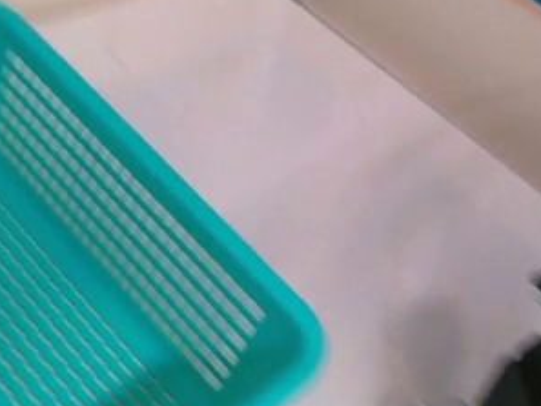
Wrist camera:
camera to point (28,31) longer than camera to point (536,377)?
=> Yes
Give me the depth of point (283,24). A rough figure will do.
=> 77 cm
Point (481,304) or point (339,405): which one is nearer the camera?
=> Point (339,405)
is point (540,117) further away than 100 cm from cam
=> No
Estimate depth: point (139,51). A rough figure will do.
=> 67 cm
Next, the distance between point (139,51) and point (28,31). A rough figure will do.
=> 19 cm
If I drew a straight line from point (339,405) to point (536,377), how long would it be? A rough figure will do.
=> 14 cm
